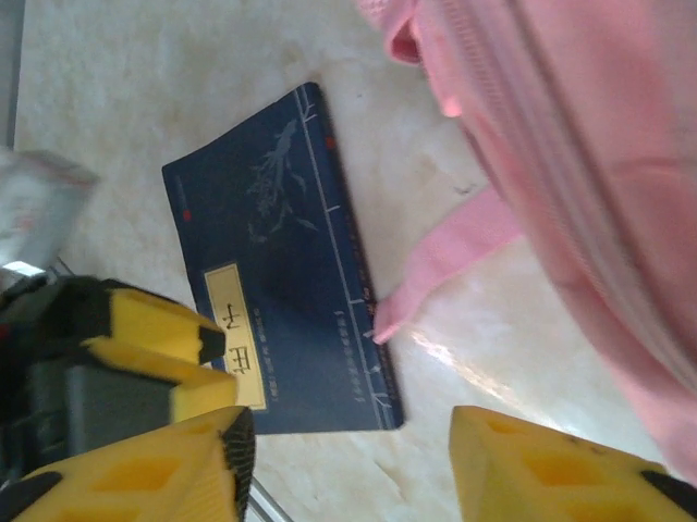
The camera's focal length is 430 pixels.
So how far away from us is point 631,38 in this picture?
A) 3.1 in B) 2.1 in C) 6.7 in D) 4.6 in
A)

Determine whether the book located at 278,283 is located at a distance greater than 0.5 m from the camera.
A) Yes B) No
B)

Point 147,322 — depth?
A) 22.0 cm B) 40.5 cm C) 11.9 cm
A)

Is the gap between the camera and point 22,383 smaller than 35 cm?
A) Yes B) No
A)

